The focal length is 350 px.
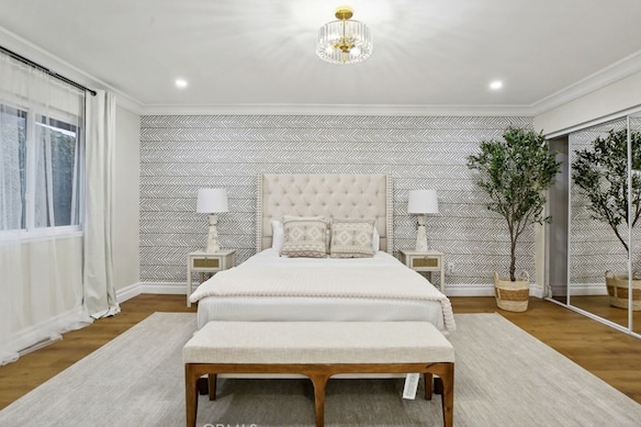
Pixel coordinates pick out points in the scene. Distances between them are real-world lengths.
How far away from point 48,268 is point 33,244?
0.28 meters

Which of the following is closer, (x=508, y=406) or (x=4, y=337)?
(x=508, y=406)

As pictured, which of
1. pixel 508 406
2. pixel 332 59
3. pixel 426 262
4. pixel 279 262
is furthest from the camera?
pixel 426 262

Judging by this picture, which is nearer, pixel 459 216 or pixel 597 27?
pixel 597 27

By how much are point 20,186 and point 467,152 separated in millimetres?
4782

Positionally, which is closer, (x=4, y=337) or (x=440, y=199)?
(x=4, y=337)

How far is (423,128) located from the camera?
462 cm

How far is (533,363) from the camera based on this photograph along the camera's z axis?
265 centimetres

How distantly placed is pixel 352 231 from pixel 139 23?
2.74 metres

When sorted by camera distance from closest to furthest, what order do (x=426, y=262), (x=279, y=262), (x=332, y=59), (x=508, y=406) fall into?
1. (x=508, y=406)
2. (x=332, y=59)
3. (x=279, y=262)
4. (x=426, y=262)

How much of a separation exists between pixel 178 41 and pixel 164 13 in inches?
16.3

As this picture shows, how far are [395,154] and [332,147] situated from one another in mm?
860

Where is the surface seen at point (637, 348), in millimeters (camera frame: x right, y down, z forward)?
(2682, 1142, 2934)

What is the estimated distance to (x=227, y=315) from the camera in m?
2.32

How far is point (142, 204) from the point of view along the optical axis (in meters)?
4.71

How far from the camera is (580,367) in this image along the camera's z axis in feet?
8.48

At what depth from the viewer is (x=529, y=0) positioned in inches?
85.3

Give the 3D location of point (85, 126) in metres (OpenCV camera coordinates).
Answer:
(-2.47, -0.91, 3.65)

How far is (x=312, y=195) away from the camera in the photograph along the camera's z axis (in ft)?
14.9

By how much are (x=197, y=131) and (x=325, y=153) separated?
1767 millimetres

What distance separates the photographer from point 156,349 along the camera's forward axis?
9.64 feet

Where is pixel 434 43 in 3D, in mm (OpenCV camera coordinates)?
(912, -1365, 2745)

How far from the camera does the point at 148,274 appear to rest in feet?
15.6
